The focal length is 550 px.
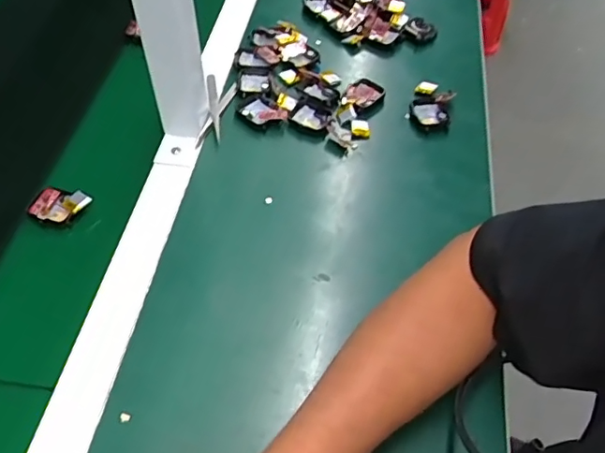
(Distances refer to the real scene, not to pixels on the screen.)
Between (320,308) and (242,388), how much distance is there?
9.2 cm

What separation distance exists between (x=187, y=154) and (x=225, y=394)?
0.25 meters

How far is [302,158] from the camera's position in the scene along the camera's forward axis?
56.7 cm

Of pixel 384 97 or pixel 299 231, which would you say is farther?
pixel 384 97

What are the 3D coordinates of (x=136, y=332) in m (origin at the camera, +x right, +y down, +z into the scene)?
(-0.132, 0.084, 0.440)

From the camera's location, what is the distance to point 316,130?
57.6 centimetres

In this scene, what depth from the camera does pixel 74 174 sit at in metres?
0.66

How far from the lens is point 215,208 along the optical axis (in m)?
0.52

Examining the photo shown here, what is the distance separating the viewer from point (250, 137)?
57.7cm

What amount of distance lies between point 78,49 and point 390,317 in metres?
0.45

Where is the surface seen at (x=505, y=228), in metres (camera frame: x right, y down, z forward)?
(0.141, 0.002, 0.385)

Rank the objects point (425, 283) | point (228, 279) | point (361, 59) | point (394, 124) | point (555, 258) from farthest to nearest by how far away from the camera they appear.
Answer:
point (361, 59)
point (394, 124)
point (228, 279)
point (425, 283)
point (555, 258)

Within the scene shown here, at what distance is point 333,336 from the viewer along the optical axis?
449mm

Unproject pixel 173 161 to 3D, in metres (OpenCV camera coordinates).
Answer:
(-0.130, -0.066, 0.558)

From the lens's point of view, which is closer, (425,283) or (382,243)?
(425,283)

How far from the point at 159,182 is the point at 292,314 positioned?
0.20m

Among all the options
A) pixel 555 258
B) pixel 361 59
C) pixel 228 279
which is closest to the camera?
pixel 555 258

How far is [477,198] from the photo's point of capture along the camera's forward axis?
52.5 cm

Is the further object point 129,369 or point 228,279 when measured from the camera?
point 228,279

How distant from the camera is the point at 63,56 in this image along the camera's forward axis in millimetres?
611

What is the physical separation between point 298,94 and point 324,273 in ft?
0.73

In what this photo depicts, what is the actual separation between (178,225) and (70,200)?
10.3 centimetres

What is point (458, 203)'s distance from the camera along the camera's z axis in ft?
1.69
